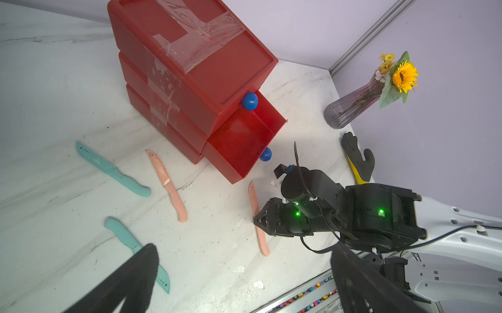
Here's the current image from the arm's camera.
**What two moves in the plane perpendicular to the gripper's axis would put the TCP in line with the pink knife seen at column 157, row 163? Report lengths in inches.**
It's 7.9in to the left and 4.2in down.

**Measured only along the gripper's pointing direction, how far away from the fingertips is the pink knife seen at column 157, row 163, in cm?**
Approx. 28.0cm.

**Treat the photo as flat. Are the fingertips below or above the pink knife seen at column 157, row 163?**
In the photo, the fingertips are below the pink knife seen at column 157, row 163.

